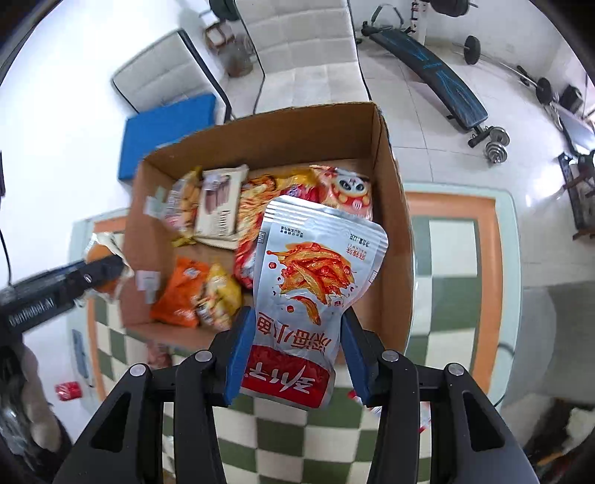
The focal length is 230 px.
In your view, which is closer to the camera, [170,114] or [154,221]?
[154,221]

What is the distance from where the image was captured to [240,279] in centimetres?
32.0

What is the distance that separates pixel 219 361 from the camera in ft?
0.243

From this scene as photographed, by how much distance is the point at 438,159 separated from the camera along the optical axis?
3.497 ft

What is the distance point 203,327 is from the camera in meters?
0.330

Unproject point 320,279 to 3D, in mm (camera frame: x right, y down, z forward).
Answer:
(12, 13, 106)

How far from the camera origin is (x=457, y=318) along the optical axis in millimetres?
274

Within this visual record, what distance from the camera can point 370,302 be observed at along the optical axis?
0.966 feet

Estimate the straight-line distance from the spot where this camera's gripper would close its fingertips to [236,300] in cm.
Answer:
19.8

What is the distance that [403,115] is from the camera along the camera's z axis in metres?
1.156

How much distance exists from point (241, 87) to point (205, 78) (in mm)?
972

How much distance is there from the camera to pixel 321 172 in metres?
0.286

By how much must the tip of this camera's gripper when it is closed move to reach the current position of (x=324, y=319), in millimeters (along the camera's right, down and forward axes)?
(13, -4, -21)

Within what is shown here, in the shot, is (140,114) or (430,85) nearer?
(140,114)

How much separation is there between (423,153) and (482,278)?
111.4cm

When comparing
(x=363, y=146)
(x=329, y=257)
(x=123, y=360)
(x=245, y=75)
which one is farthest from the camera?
(x=245, y=75)

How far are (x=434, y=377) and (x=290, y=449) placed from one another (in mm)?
391

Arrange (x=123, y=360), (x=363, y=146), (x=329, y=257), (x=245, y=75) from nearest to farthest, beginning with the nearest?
(x=329, y=257), (x=363, y=146), (x=123, y=360), (x=245, y=75)

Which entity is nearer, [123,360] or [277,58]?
[123,360]

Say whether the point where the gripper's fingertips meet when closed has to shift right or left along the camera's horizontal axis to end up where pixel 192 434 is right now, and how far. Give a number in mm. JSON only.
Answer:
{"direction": "left", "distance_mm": 28}

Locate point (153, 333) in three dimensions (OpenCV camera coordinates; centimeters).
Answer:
(-19.9, 11.3, 26.1)

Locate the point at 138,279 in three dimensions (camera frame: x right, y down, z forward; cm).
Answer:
(-25.3, 4.3, 30.4)

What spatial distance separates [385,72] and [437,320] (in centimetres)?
180.1

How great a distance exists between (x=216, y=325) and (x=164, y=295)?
0.112 m

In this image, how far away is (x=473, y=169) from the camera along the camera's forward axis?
1005mm

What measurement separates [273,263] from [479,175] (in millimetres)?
1497

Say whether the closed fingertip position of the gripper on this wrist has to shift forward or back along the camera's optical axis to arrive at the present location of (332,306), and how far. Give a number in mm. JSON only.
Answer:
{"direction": "back", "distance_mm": 22}
